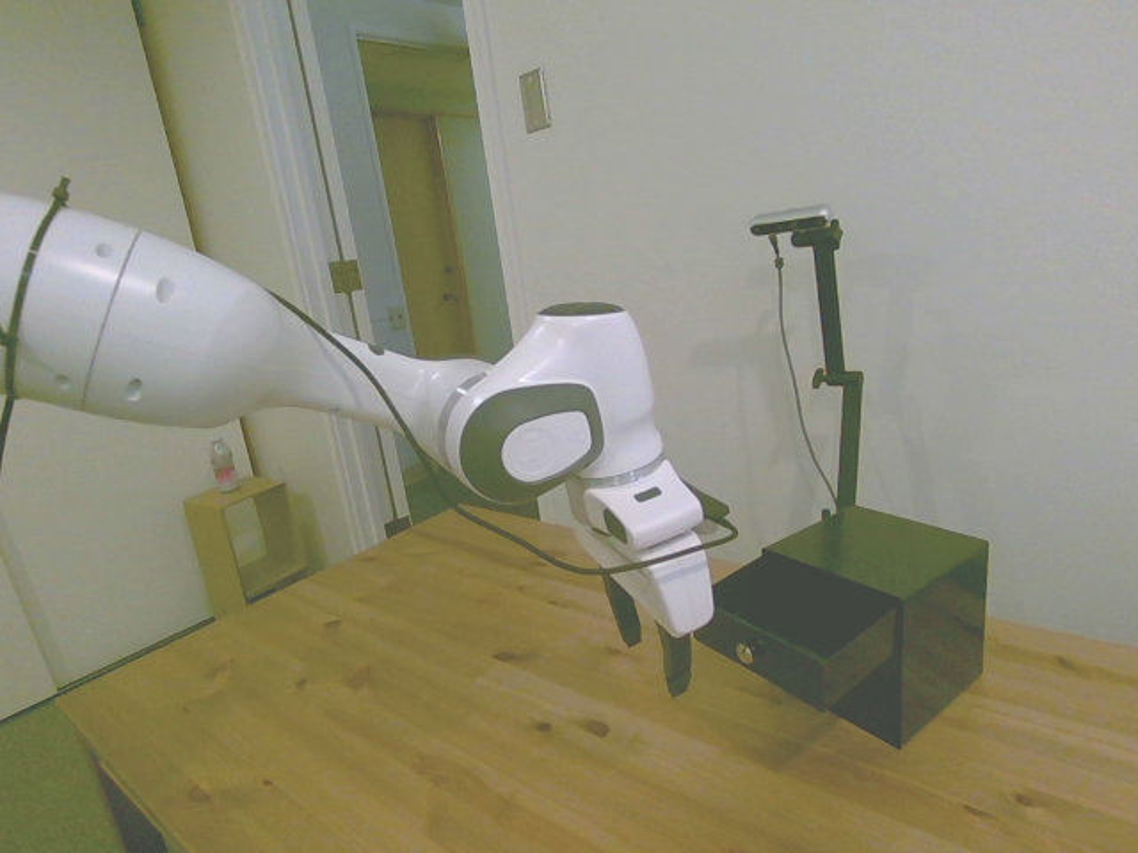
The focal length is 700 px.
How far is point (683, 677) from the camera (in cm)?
61.3
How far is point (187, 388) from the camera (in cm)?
38.7
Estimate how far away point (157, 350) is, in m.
0.371
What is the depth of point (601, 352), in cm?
51.9
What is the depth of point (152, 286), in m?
0.370
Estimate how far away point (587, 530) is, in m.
0.664
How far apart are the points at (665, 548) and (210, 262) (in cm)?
35.9
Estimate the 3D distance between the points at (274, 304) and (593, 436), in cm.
23.0
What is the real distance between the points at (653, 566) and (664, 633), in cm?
9.3
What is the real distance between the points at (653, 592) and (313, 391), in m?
0.303
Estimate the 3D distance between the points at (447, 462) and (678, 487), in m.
0.180
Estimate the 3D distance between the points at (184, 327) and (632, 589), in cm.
39.2
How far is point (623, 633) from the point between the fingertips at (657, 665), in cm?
4.6
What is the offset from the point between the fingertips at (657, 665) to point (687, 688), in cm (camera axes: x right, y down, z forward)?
2.1, 0.6, -4.2
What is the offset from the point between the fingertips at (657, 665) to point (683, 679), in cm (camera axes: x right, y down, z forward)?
1.7, -0.4, -4.9
